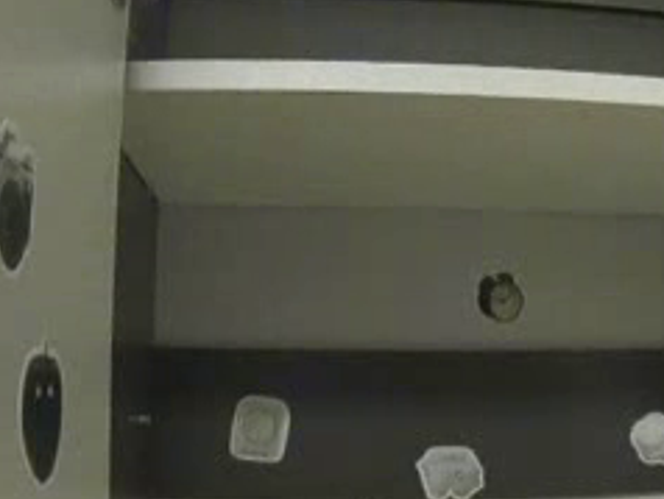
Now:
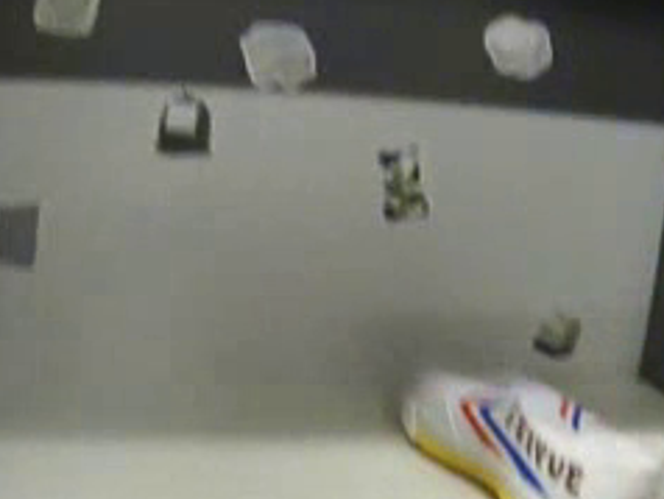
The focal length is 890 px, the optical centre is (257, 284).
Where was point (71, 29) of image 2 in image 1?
[263, 456]
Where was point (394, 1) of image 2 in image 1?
[549, 410]
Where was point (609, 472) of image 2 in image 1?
out of view
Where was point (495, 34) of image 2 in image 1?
[639, 431]
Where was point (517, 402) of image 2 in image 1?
out of view
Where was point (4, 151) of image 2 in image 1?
out of view
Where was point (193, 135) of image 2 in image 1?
out of view
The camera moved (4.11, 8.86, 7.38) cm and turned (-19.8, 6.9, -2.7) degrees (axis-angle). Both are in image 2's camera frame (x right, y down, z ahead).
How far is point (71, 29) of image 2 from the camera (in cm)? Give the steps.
Match in image 1: (263, 456)
Lens distortion: too large to triangulate
Estimated depth ≈ 47.1 cm
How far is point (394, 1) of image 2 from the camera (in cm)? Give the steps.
Match in image 1: (549, 410)
Lens distortion: too large to triangulate
Estimated depth ≈ 48.3 cm
